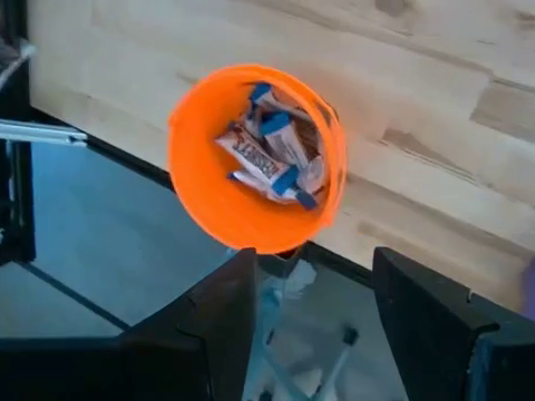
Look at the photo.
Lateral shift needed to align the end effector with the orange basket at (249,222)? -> Left: 0.047 metres
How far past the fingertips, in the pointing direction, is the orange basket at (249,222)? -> 0.216 metres
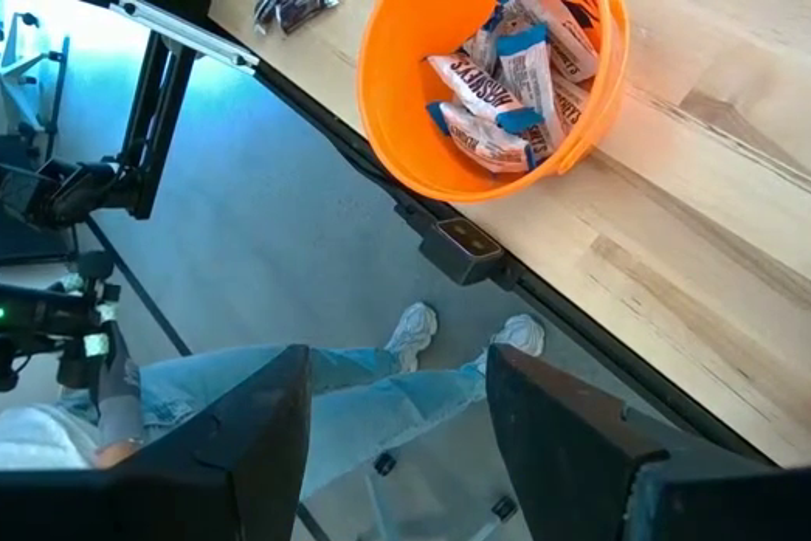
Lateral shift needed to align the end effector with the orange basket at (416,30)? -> Right: 0.026 metres
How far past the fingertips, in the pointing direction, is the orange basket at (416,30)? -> 0.264 metres
